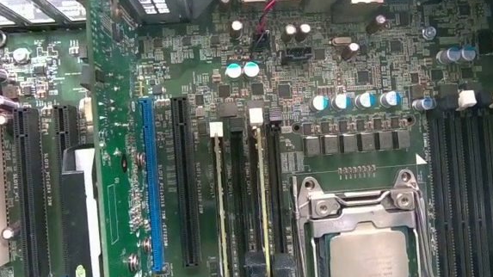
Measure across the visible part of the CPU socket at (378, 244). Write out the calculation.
Actual size ≈ 7.7 cm
Edges: (296, 251), (429, 241)
Apparent size = √((429 − 296)² + (251 − 241)²) = 133 px
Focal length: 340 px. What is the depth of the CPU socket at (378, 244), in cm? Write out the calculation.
Distance from the camera = focal length × actual size ÷ apparent size = 340 × 7.7 ÷ 133 = 19.7 cm
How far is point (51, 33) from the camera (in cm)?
18.5
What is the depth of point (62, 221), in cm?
18.1
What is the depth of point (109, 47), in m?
0.133
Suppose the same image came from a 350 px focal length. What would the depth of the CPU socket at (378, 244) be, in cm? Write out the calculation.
Distance from the camera = focal length × actual size ÷ apparent size = 350 × 7.7 ÷ 133 = 20.3 cm
